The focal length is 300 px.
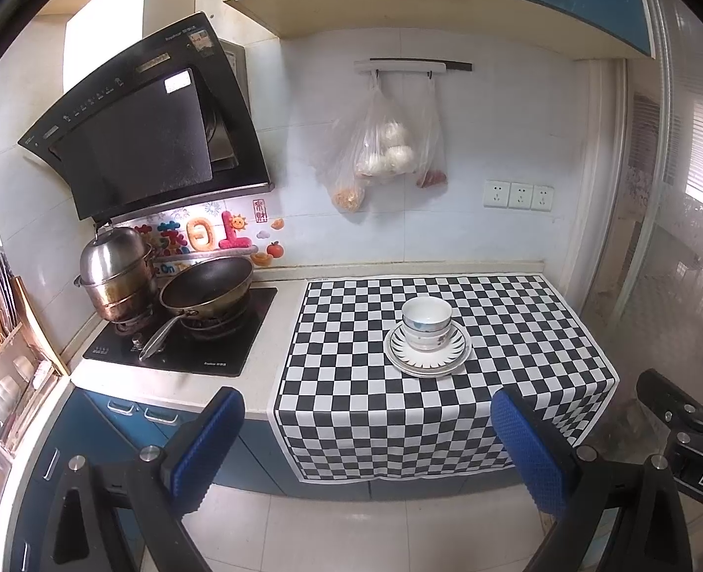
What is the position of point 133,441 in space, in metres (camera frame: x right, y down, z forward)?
(-0.838, 0.574, 0.814)

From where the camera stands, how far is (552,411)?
0.560 m

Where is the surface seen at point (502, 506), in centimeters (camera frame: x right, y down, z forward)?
(61.8, 90.7, 89.1)

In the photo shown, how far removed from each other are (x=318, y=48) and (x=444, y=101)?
38.4cm

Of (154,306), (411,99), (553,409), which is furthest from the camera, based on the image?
(154,306)

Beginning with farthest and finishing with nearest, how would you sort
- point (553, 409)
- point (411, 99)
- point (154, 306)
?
point (154, 306) → point (411, 99) → point (553, 409)

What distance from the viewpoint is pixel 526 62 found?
601 mm

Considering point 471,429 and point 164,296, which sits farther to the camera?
point 164,296

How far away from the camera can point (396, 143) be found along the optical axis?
0.706 meters

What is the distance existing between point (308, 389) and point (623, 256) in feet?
3.172

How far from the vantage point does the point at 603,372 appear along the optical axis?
560mm

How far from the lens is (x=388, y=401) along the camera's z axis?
1.956ft

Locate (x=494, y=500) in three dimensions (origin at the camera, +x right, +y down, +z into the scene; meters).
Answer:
(0.588, 0.889, 0.925)

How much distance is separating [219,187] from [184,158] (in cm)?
17.8

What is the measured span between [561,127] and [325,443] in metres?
1.128

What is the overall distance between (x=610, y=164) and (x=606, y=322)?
506 mm

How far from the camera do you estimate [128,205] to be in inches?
30.38

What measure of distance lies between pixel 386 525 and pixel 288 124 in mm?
1445

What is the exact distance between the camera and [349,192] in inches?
33.79

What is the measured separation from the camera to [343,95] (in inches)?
28.69

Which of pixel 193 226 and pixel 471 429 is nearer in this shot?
pixel 471 429

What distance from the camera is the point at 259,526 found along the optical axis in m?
0.911

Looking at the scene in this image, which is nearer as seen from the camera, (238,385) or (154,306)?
(238,385)
